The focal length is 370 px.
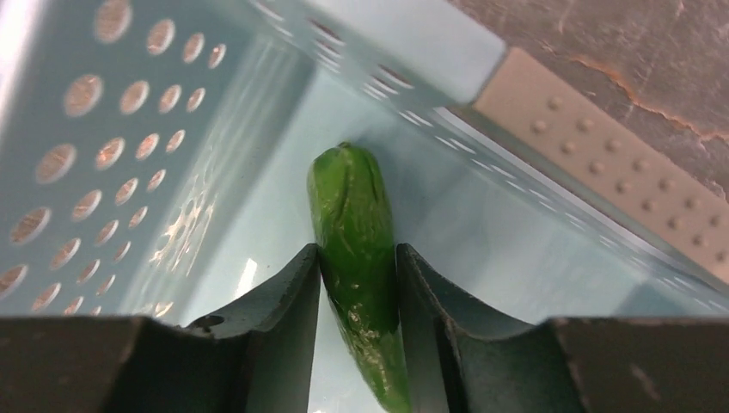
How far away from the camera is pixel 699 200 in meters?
0.065

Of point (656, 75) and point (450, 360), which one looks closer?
point (450, 360)

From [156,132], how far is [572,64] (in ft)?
0.470

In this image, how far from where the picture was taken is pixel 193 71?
0.100 metres

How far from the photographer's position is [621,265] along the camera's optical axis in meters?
0.159

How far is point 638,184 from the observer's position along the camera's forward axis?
0.064 metres

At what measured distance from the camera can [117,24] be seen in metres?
0.066

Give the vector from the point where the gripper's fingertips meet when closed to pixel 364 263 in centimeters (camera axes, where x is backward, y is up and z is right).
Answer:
(2.4, -0.2, 0.2)

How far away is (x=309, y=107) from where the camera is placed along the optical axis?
0.453ft

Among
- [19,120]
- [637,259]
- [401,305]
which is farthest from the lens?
[637,259]

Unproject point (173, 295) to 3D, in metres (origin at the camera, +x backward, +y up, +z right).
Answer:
(-0.158, -0.038, -0.081)

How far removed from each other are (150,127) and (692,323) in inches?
4.28

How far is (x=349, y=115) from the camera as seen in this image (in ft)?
0.458

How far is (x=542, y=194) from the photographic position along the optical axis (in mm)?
114

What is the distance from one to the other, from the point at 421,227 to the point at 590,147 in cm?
9.4

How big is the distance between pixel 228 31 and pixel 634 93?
149 mm

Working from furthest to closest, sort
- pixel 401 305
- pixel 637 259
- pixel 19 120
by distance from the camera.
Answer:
pixel 637 259
pixel 401 305
pixel 19 120

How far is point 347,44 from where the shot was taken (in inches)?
2.75

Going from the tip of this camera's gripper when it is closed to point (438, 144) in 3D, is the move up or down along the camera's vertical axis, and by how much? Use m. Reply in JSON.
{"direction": "up", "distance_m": 0.041}

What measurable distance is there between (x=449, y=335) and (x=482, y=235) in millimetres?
99

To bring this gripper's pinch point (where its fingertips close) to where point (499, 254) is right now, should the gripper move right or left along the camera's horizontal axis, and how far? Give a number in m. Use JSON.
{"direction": "right", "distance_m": 0.060}

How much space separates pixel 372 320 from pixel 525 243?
0.074 meters

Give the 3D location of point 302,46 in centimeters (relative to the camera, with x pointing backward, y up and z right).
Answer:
(-12.0, 5.2, -2.0)

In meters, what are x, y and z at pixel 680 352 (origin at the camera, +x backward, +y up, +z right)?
(-0.033, -0.013, 0.028)

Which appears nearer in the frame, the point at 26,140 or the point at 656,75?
the point at 26,140

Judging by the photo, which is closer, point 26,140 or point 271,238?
point 26,140

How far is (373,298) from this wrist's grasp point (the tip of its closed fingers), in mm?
26
